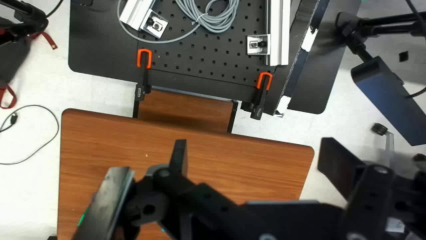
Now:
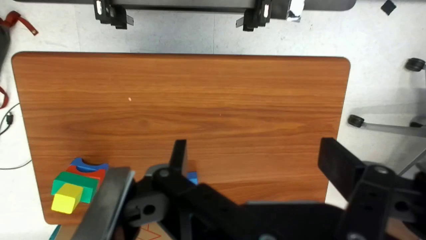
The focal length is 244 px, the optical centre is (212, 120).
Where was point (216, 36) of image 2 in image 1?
hidden
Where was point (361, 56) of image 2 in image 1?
[336, 114]
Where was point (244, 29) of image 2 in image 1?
[241, 108]
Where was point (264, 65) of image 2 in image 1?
[251, 146]
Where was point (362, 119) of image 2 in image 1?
hidden
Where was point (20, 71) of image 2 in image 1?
[66, 124]
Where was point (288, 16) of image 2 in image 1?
[274, 113]
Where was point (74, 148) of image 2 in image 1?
[94, 184]
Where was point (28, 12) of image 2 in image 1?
[52, 29]
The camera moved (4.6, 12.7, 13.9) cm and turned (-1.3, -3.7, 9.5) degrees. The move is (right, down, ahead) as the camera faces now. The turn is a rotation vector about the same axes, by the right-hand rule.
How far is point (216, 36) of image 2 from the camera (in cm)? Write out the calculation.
Match in image 1: hidden, so can't triangulate
Depth ≈ 110.9 cm
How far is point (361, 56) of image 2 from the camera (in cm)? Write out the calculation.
Match in image 1: (336, 114)
Lens distortion: small
Corrected for the turn = (336, 114) rotated by (1.3, 3.7, -9.5) degrees = (353, 86)
Disparity in y = 86 - 56 = 30 px
Pixels from centre = 86 - 120 = -34 px
Depth = (focal length * move down - pixels from centre * move ahead) / disparity = (244 * 12.7 - (-34) * 13.9) / 30 = (3098.8 - (-472.6)) / 30 = 3571.4 / 30 = 119.0 cm
